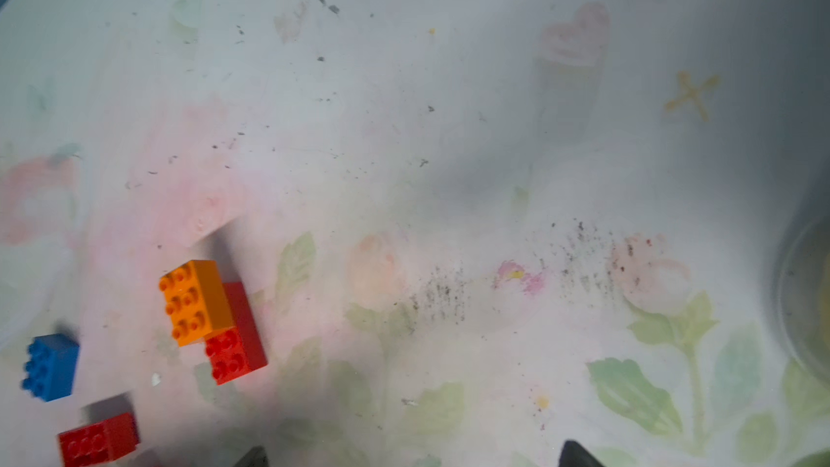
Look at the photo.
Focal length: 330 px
- Does dragging the orange brick at (191, 286) leftward take it away from the middle of the image? Answer in JSON.
- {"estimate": "yes"}
- Which direction, right or left, in the camera's frame, would you tell someone to slide the orange brick at (191, 286) so it sits level with the gripper side to side? Answer in JSON.
- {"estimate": "right"}
